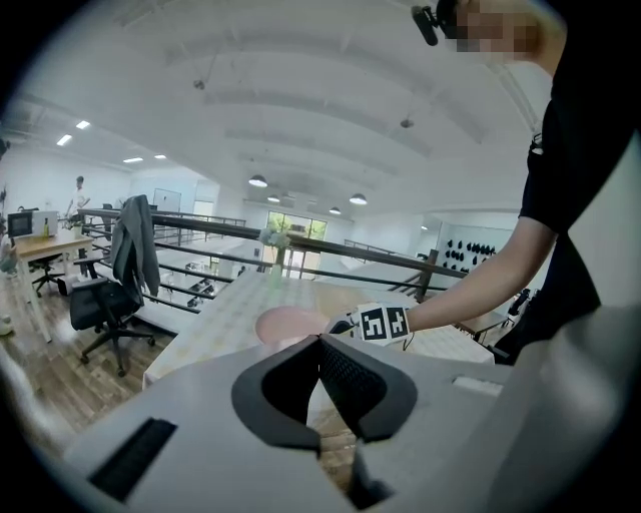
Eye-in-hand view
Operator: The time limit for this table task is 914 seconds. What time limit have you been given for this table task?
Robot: The time limit is 914 seconds.
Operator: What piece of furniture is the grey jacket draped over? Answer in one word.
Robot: Chair
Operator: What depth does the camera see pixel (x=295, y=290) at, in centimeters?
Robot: 81.5 cm, roughly.
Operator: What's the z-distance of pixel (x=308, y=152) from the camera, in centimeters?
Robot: It's roughly 376.1 cm from the lens.
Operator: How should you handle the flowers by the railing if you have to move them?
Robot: Gently, keeping them upright
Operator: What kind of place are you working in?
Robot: You are in a bright, open indoor space with white walls, a wooden floor and a dark railing.
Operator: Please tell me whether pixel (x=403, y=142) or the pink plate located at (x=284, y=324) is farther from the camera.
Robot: Pixel (x=403, y=142), it's more distant.
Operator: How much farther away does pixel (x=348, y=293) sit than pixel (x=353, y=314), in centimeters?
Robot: Pixel (x=348, y=293) is farther by 62.5 cm.
